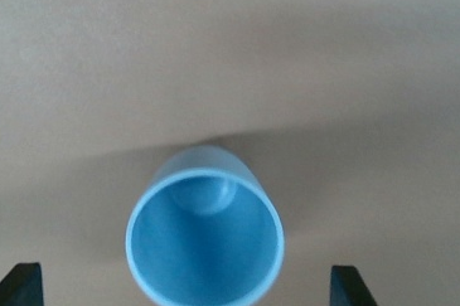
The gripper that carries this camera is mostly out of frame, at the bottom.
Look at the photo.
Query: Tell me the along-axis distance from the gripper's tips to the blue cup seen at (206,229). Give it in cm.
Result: 15.9
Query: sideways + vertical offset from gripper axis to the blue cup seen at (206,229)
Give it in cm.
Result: 0.3 right, 3.2 down
